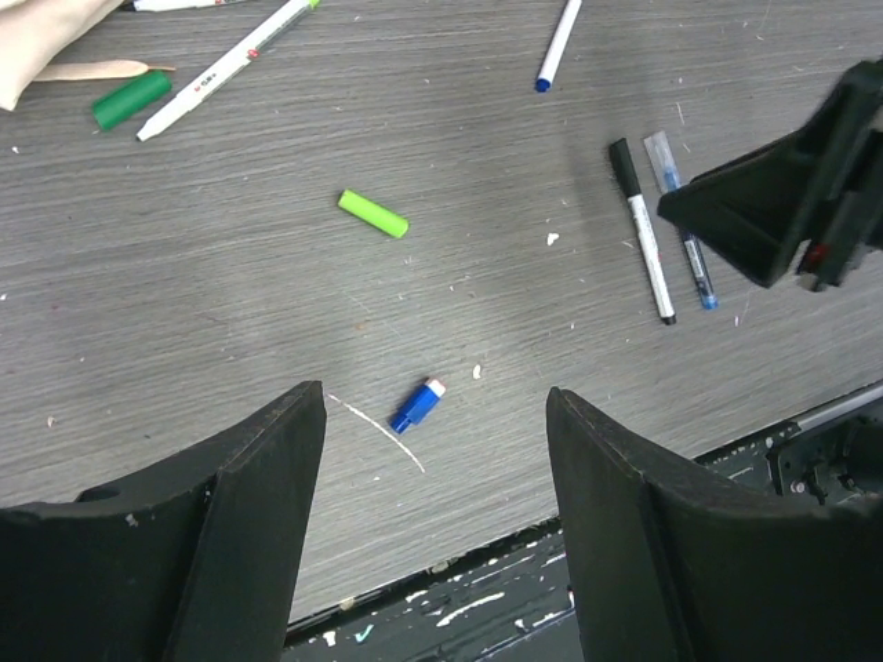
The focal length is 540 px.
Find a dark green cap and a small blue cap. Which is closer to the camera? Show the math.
Dark green cap: pixel (131, 101), depth ≈ 27.3 cm
Small blue cap: pixel (418, 404), depth ≈ 32.9 cm
Compare the depths: 27.3 < 32.9
Closer to the camera: dark green cap
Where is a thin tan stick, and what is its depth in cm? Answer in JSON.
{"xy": [90, 69], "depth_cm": 27.0}
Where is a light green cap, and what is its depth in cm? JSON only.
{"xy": [373, 214], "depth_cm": 31.7}
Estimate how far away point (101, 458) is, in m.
0.28
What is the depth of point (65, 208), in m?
0.27
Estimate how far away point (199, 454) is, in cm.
9.3
